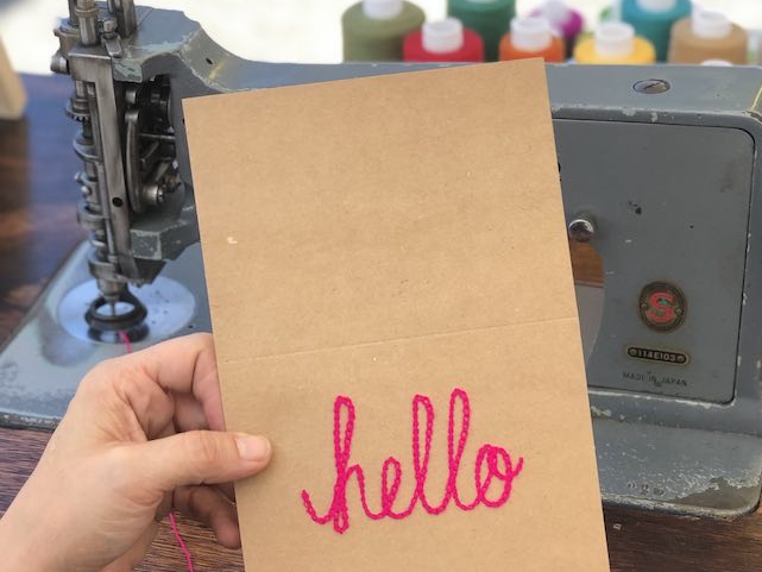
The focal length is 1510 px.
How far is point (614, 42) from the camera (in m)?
1.52
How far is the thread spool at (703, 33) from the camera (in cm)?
157.5
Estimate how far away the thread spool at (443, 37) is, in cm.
155.8
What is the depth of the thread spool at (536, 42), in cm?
154.8
